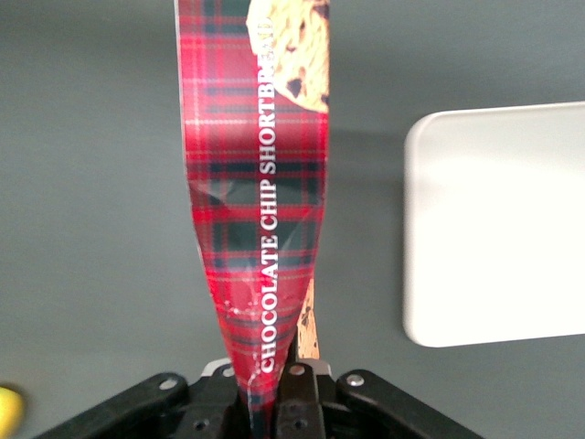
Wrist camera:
| lens-to-point [420, 113] distance | 14 inches. |
| camera range to point [457, 230] | 15 inches. |
| the tray at [499, 223] range from camera | 15 inches. |
| point [445, 67] camera distance | 13 inches. |
| true distance point [420, 113] to point [397, 340] | 10 inches. |
| proximity winner point [397, 340] vs the box at [260, 200] | The box at [260, 200]. |
| point [36, 266] to point [323, 416] depth separation | 11 inches. |
